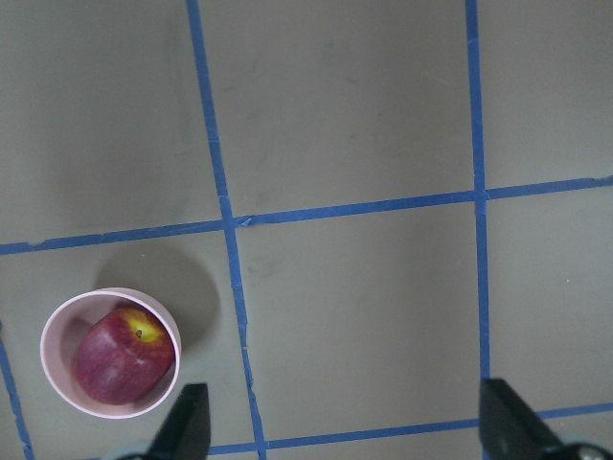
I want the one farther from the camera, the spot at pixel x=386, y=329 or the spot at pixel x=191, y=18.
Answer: The spot at pixel x=386, y=329
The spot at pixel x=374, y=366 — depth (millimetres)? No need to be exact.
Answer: Around 447 mm
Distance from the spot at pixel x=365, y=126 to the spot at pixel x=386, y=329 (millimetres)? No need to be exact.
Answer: Around 197 mm
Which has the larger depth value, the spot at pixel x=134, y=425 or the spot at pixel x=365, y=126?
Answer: The spot at pixel x=134, y=425
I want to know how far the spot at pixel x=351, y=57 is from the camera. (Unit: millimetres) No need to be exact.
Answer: Around 385 mm
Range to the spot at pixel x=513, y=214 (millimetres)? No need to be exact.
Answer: Around 417 mm
